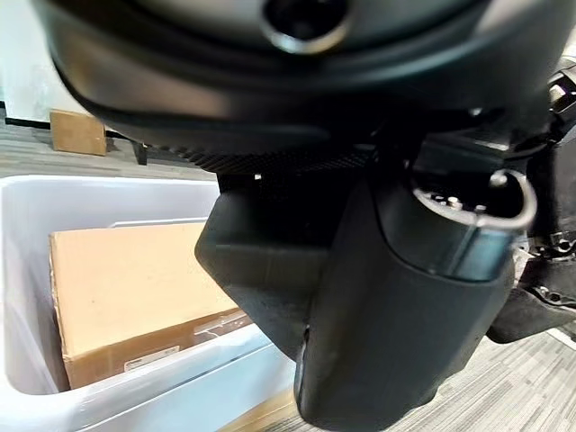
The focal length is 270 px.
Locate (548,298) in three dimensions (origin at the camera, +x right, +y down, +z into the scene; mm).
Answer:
(127, 36, 140)

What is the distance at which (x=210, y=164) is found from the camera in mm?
73

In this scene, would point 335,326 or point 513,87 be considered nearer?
point 513,87

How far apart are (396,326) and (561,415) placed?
1.208 metres

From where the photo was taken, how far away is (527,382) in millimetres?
889

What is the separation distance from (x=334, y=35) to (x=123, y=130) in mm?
46

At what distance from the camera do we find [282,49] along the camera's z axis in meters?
0.043

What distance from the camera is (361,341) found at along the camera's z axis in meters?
0.069

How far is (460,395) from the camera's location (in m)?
0.794

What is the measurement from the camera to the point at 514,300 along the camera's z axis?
14.9 centimetres

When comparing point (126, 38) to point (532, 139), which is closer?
point (126, 38)

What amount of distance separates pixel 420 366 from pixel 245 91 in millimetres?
73

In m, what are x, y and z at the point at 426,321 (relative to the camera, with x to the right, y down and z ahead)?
(0.028, 0.021, 0.061)

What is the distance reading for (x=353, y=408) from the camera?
8.4 centimetres

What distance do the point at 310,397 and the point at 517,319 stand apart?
128 mm

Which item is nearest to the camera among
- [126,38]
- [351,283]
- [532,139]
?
[126,38]

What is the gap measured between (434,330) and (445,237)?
2.4 cm

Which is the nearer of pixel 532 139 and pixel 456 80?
pixel 456 80

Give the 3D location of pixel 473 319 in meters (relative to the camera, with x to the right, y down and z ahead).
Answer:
(0.038, 0.020, 0.060)

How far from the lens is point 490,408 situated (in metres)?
0.785

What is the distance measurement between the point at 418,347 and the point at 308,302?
0.106ft

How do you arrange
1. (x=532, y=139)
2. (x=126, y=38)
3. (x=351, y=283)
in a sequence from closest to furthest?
1. (x=126, y=38)
2. (x=351, y=283)
3. (x=532, y=139)

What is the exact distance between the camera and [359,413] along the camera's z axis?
8.5 centimetres
